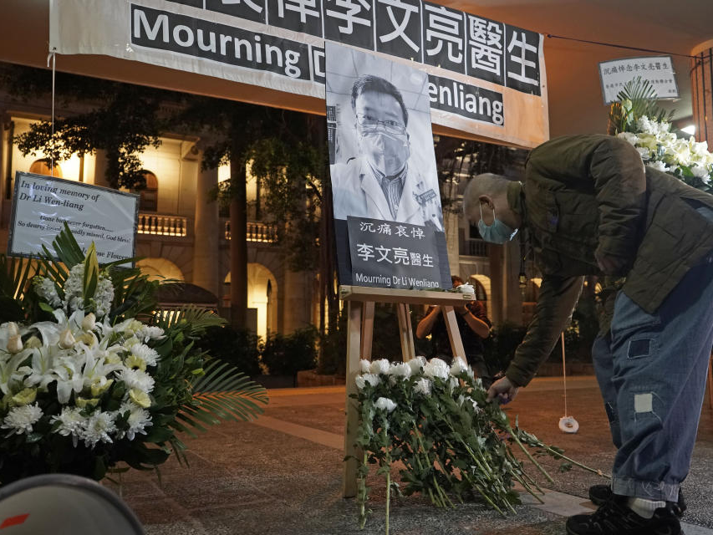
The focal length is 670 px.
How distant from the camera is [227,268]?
935 inches

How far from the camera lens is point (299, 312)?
2387 cm

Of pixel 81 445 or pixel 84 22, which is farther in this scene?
pixel 84 22

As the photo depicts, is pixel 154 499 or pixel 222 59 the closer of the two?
pixel 154 499

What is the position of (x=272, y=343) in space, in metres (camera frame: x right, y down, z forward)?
(-2.02, 1.83, 16.29)

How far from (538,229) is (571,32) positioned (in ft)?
16.0

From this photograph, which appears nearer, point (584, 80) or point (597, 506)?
point (597, 506)

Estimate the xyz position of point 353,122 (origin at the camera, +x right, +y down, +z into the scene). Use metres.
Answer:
(-0.02, -0.77, 3.56)

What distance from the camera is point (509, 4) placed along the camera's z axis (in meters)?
6.17

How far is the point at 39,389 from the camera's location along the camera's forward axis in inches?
84.9

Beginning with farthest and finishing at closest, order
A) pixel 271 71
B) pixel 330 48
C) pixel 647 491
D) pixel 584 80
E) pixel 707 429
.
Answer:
1. pixel 584 80
2. pixel 707 429
3. pixel 271 71
4. pixel 330 48
5. pixel 647 491

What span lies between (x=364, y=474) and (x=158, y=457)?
2.65 ft

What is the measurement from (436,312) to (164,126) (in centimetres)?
970

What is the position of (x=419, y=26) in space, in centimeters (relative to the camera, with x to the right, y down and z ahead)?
(46, -177, 490)

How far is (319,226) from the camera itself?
590 inches

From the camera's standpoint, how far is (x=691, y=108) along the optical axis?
8.78 meters

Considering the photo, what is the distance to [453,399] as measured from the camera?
2.98m

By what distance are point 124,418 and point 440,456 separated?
1429 mm

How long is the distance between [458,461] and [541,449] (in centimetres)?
47

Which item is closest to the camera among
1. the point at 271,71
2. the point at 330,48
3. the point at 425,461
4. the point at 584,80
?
the point at 425,461

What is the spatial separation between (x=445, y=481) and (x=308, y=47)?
9.68 ft

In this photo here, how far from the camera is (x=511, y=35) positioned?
548 cm

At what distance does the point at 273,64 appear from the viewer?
14.2 ft
